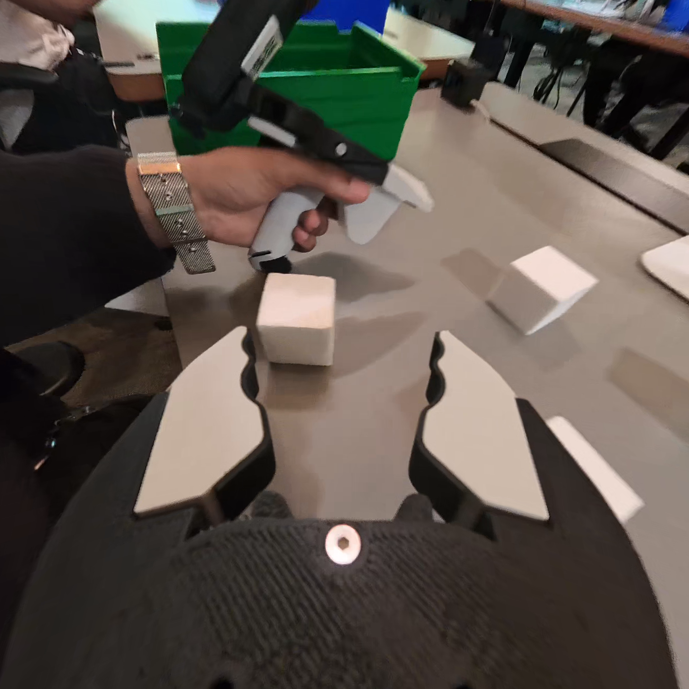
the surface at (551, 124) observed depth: 537 millimeters
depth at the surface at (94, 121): 632 millimeters
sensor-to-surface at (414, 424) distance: 207 millimeters
